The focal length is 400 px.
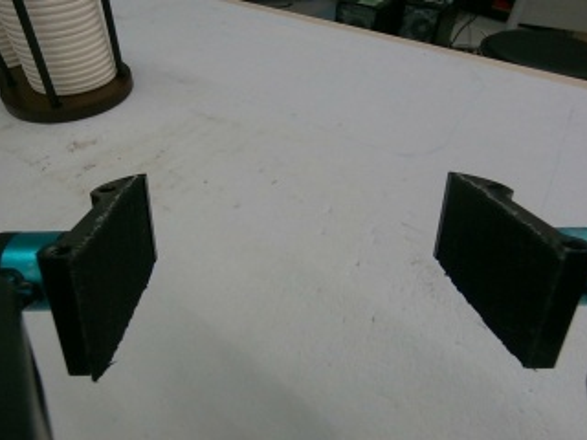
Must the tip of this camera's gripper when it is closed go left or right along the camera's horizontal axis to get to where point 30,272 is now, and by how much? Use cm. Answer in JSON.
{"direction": "left", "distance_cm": 5.3}

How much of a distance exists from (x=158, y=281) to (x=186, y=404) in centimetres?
6.5

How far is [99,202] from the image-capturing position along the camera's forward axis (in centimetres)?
9.0

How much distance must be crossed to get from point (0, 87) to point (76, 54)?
8.6 cm

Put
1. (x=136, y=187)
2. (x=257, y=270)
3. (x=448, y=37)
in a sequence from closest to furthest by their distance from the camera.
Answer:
(x=136, y=187)
(x=257, y=270)
(x=448, y=37)

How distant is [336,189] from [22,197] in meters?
0.198

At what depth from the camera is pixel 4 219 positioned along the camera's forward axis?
22.2cm

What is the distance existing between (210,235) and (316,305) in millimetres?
72

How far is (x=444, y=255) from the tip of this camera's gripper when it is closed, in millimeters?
43

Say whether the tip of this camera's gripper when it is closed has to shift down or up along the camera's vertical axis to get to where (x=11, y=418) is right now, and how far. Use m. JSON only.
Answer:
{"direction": "down", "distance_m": 0.016}

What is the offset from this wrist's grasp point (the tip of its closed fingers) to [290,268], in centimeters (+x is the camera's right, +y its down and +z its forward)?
(-0.2, 1.9, 9.5)

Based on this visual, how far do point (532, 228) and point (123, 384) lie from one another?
0.508 feet

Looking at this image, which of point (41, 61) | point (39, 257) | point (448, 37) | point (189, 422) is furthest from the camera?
point (448, 37)

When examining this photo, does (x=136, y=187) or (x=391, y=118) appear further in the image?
(x=391, y=118)

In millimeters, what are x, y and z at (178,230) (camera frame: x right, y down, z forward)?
(-66, 6, 223)

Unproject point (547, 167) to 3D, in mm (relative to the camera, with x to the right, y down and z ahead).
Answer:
(172, -36, 284)

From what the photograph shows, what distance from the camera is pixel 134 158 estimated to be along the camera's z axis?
270 millimetres

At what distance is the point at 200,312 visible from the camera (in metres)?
0.186

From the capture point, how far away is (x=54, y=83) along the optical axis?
0.298 meters

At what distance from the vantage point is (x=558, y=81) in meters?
0.384

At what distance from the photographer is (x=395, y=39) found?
448 mm

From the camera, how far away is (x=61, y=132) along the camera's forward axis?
290 millimetres

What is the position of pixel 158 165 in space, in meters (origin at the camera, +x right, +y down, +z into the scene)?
(-0.092, -0.037, 0.266)

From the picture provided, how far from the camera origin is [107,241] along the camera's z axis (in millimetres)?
81

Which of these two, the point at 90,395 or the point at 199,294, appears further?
the point at 199,294

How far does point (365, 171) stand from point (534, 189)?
0.106m

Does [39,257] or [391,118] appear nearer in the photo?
[39,257]
